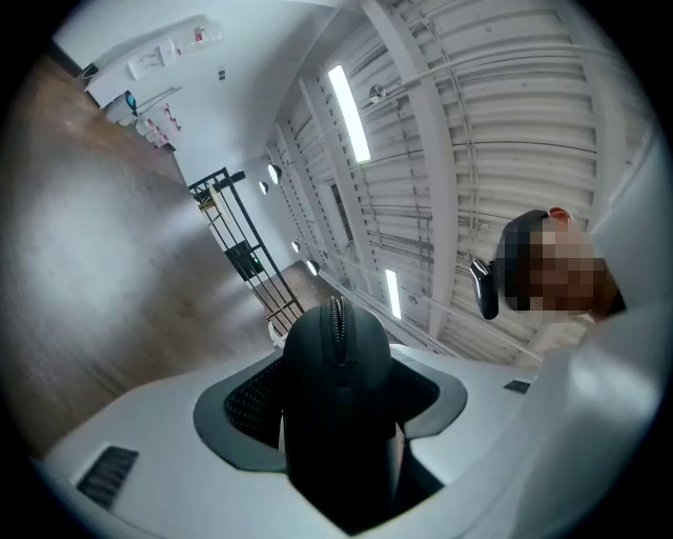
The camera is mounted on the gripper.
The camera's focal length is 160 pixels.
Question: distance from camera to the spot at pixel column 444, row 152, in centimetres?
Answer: Its depth is about 120.8 cm.

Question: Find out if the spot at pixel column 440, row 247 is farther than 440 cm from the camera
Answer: no

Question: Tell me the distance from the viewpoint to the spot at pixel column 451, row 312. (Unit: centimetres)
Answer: I'd estimate 200.1 cm.

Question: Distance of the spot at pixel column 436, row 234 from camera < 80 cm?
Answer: no

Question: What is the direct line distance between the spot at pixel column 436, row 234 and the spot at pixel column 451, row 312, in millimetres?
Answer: approx 1242 mm

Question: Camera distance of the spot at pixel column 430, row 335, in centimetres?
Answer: The depth is 275.9 cm.

